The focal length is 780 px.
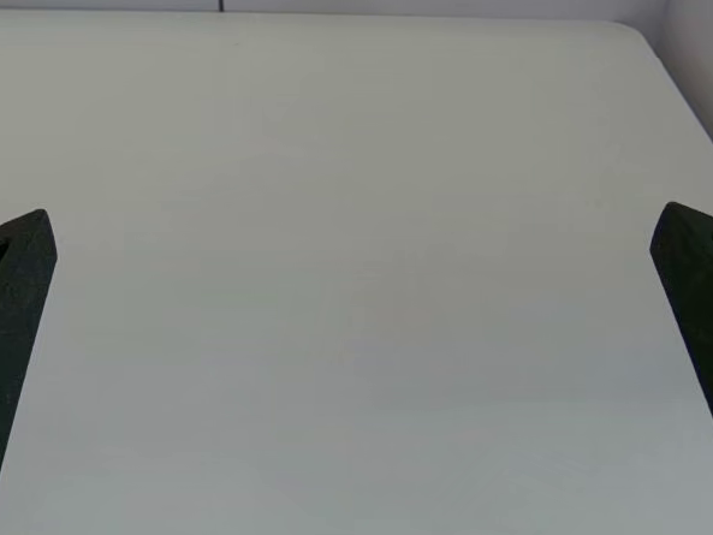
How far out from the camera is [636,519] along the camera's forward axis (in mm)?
369

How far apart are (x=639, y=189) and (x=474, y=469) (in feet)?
0.91

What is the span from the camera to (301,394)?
408 mm

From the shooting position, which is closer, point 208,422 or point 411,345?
point 208,422

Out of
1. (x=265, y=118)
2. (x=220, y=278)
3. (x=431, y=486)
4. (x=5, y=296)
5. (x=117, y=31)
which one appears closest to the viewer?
(x=5, y=296)

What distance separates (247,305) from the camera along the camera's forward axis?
0.45 meters

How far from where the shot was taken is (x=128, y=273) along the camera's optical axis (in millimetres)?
468

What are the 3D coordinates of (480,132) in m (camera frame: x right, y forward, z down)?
(0.094, 0.614, -0.105)

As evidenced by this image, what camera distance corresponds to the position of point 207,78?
654mm

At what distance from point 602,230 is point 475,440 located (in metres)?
0.20

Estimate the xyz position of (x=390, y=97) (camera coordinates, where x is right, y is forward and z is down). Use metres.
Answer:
(0.026, 0.645, -0.140)

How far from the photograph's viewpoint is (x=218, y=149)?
576 millimetres

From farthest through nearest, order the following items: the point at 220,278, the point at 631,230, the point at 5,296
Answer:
1. the point at 631,230
2. the point at 220,278
3. the point at 5,296

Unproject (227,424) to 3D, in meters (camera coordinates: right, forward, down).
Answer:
(-0.066, 0.390, 0.080)

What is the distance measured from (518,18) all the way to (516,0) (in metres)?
0.02

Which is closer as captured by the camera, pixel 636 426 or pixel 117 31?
pixel 636 426

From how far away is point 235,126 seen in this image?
601 mm

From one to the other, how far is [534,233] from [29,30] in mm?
506

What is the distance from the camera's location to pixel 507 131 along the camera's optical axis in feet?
2.02

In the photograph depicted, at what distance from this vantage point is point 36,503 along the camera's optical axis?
34.8 centimetres

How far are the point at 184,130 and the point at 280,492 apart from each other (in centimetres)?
32.7

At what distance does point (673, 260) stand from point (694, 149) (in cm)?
53.8

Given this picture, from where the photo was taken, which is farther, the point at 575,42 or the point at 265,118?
the point at 575,42
